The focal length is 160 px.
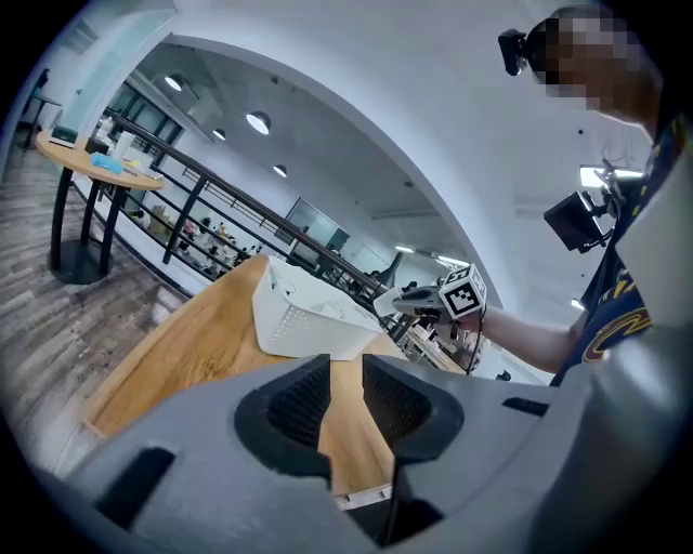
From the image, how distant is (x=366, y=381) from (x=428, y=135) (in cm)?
212.2

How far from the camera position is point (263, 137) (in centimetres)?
416.0

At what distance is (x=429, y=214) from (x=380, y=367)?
4846 mm

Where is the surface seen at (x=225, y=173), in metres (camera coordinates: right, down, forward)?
(-4.188, -3.559, 4.427)

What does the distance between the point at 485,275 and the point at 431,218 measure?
8.412 ft

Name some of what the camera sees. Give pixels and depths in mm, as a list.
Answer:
- basket (291, 320): 293 mm

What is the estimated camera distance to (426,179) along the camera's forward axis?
1.395 meters

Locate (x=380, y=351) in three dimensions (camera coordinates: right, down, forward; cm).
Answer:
(17.4, 37.5, 74.4)

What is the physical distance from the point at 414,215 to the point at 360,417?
16.824 ft

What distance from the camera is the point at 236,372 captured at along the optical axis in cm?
22.6

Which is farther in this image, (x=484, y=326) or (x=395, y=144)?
(x=395, y=144)

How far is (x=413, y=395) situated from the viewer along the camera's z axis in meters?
0.061

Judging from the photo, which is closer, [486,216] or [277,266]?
[277,266]

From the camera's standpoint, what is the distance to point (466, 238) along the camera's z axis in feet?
5.827

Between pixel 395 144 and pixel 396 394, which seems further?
pixel 395 144

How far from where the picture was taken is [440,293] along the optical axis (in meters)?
0.290

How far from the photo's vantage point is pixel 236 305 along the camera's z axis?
1.243ft

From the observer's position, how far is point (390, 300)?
0.418 meters
